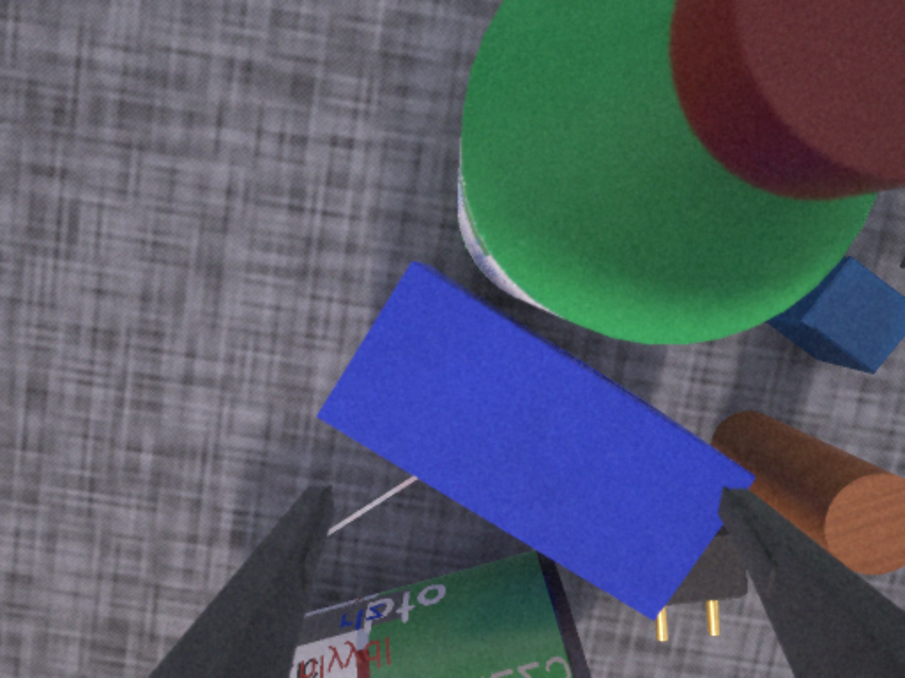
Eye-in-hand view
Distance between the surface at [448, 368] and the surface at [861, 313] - 13.6cm
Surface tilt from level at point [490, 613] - 63°
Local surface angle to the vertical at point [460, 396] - 90°
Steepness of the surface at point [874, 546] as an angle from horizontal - 0°
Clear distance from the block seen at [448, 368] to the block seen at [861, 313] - 4.9cm
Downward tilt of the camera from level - 83°
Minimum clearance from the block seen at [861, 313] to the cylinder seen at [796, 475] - 2.6cm
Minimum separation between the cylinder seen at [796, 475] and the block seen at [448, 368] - 2.6cm
